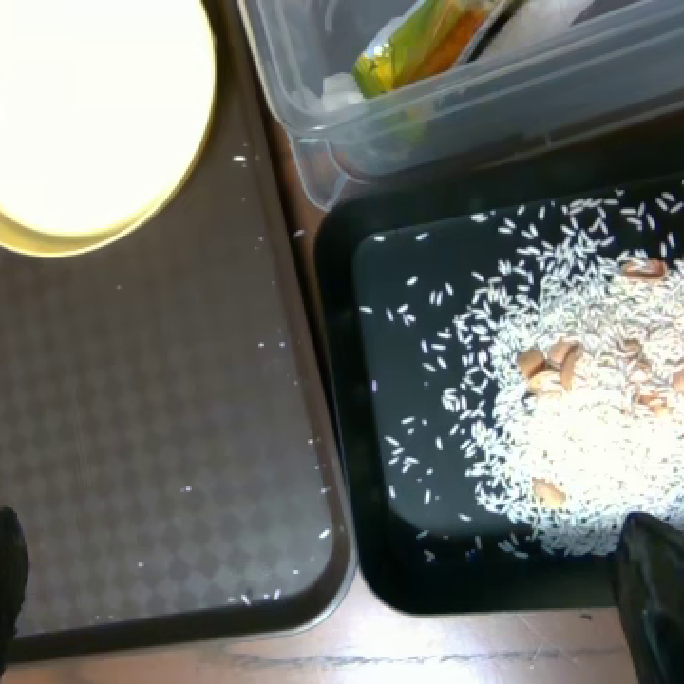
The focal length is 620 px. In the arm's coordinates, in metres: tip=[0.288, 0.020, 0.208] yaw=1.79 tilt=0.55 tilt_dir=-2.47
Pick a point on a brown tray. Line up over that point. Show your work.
Brown tray: at (86, 388)
Spot straight below the gripper: (428, 438)
Error right in the image ≈ -0.194 m
Error up in the image ≈ 0.023 m
Image right, in the arm's axes = (cos(yaw), sin(yaw)) = (cos(1.79), sin(1.79)) = (-0.217, 0.976)
Image up, in the arm's axes = (-sin(yaw), cos(yaw)) = (-0.976, -0.217)
Move = error right × image right + error up × image up = -0.194 × (-0.217, 0.976) + 0.023 × (-0.976, -0.217) = (0.020, -0.194) m
Goal = tip + move = (0.288, 0.020) + (0.020, -0.194) = (0.308, -0.174) m
Length of the move = √(0.020² + (-0.194)²) = 0.195 m
Lined up before the move (within 0.02 m)? 0.195 ≥ 0.02, so no
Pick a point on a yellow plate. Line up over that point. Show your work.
Yellow plate: at (75, 78)
Spot straight below the gripper: (428, 438)
Error right in the image ≈ -0.203 m
Error up in the image ≈ 0.204 m
Image right, in the arm's axes = (cos(yaw), sin(yaw)) = (cos(1.79), sin(1.79)) = (-0.217, 0.976)
Image up, in the arm's axes = (-sin(yaw), cos(yaw)) = (-0.976, -0.217)
Move = error right × image right + error up × image up = -0.203 × (-0.217, 0.976) + 0.204 × (-0.976, -0.217) = (-0.155, -0.242) m
Goal = tip + move = (0.288, 0.020) + (-0.155, -0.242) = (0.133, -0.222) m
Length of the move = √((-0.155)² + (-0.242)²) = 0.287 m
Lined up before the move (within 0.02 m)? 0.287 ≥ 0.02, so no
